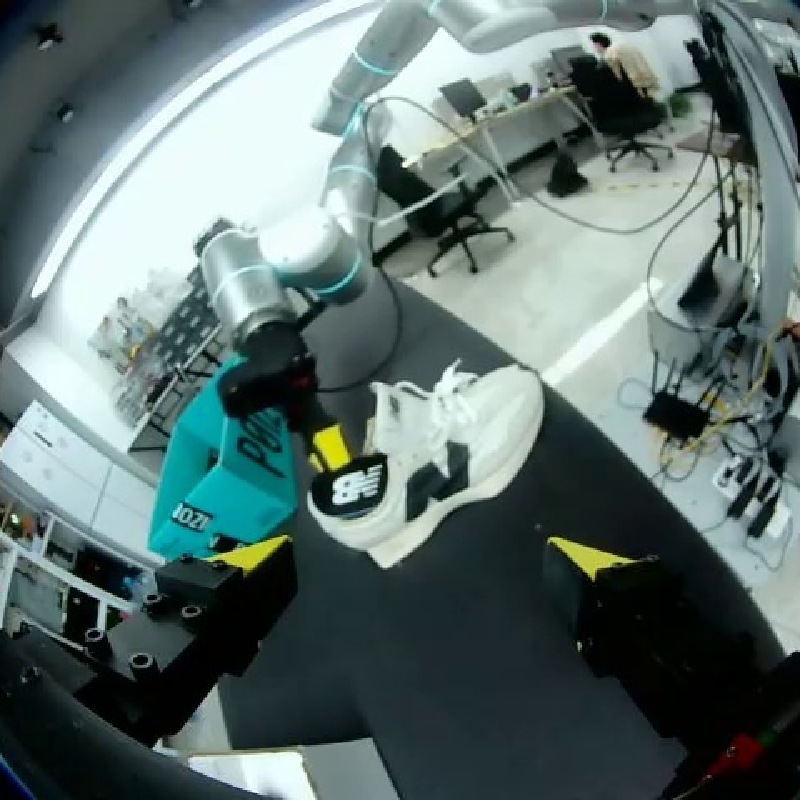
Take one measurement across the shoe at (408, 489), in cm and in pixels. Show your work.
True span ~ 23.8 cm
Edges: (369, 552), (478, 377)
Span in pixels = sqrt((478 - 369)**2 + (552 - 377)**2) = 206 px
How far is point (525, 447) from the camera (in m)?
0.361
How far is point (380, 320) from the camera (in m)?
0.762
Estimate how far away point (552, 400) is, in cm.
40.2
